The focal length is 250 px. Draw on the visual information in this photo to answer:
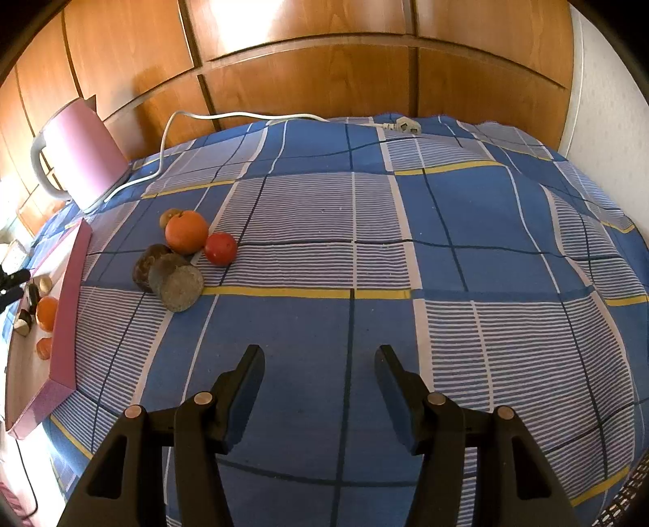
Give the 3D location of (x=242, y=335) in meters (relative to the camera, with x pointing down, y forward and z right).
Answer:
(0.032, 0.144, -0.047)

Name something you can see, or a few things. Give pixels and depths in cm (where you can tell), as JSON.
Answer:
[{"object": "plug", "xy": [406, 125], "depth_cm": 27.8}, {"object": "red fruit", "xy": [220, 248], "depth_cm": 17.1}, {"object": "dark round fruit", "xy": [148, 265]}, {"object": "box", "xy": [71, 292]}]

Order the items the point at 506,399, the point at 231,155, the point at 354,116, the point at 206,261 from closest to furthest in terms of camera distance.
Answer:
1. the point at 506,399
2. the point at 206,261
3. the point at 231,155
4. the point at 354,116

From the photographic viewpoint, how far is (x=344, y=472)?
0.090 metres

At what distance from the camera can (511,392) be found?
0.099 m

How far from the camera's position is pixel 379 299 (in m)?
0.149

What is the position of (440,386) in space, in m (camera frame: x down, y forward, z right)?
(0.054, 0.111, 0.063)

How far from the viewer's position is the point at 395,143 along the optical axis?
241 millimetres

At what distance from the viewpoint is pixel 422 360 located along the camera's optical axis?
0.397ft

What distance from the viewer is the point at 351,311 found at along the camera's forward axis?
0.481ft

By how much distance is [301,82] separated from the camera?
0.336m

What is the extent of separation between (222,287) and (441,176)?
0.760 ft

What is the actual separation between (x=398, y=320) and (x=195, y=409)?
0.374ft

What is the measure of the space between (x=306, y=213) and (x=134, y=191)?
1.055 feet

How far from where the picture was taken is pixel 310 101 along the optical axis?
368mm

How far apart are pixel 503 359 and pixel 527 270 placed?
8.6 cm

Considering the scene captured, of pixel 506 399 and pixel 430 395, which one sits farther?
pixel 506 399

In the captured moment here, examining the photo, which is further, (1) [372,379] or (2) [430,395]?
(1) [372,379]
